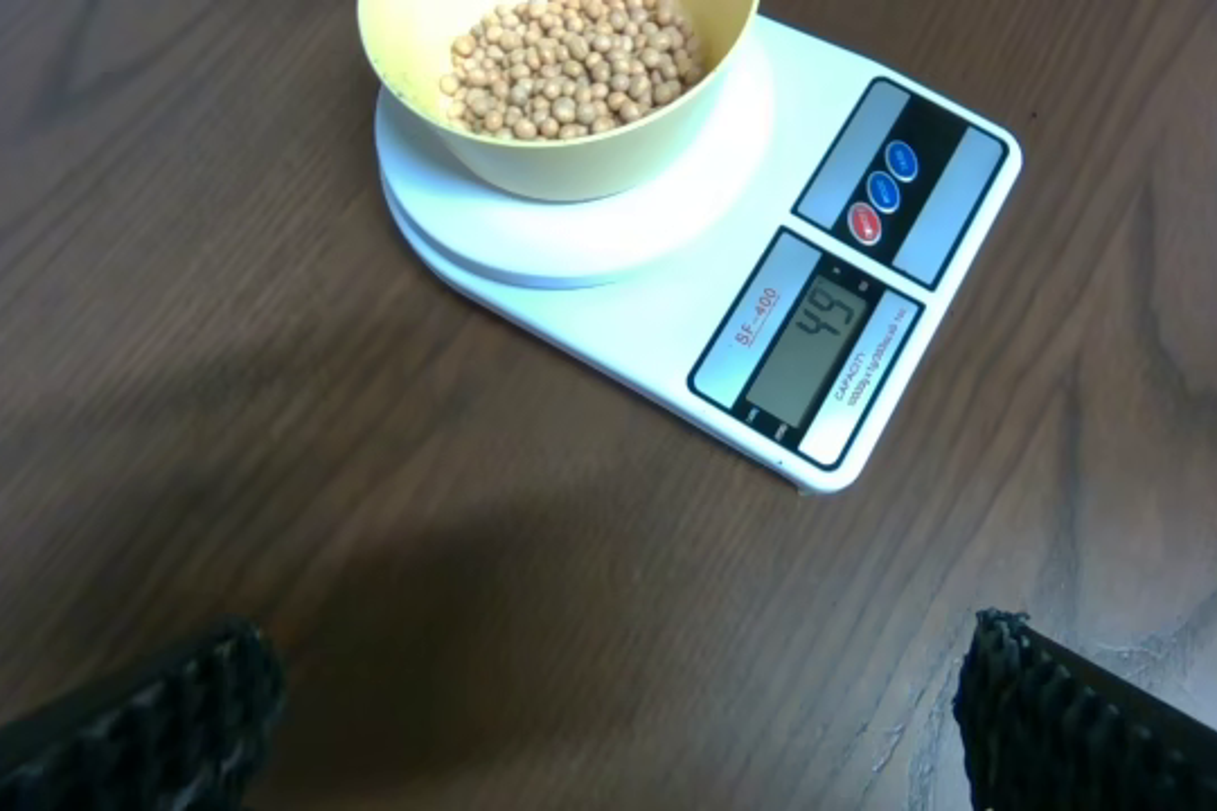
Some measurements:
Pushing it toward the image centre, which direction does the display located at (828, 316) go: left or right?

left

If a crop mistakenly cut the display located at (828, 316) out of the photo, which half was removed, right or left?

right

